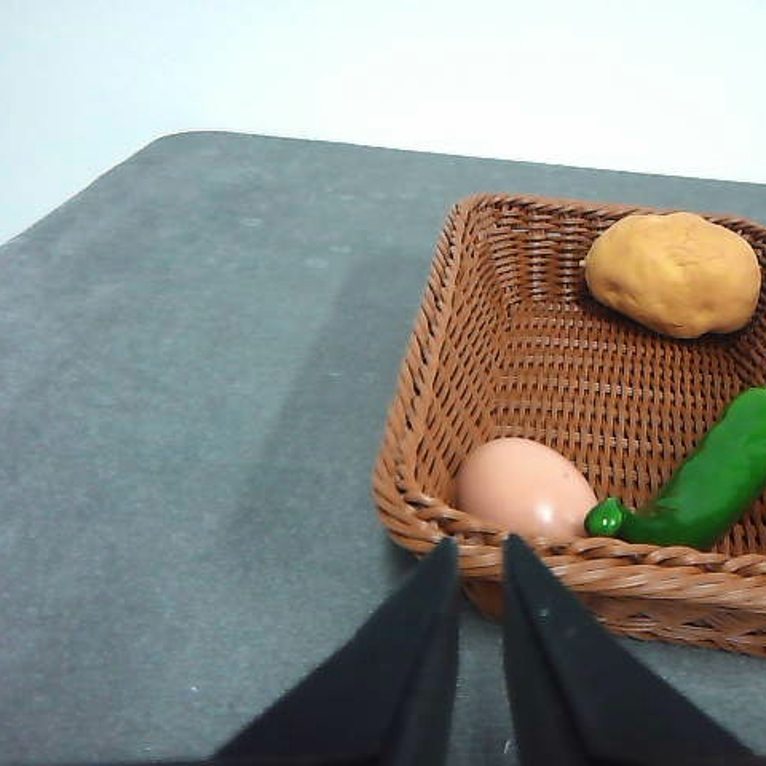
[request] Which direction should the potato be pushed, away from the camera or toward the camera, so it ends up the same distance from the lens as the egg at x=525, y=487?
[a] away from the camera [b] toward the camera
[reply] b
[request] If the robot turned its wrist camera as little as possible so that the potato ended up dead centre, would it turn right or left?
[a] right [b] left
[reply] a
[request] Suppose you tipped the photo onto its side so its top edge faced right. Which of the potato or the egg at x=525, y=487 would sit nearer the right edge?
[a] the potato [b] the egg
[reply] a
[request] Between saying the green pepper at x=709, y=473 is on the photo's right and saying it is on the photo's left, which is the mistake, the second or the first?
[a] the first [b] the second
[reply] b
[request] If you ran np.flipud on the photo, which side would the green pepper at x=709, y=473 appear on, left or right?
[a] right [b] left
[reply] a
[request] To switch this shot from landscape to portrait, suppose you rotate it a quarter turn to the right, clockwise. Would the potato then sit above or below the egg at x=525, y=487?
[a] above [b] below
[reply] b
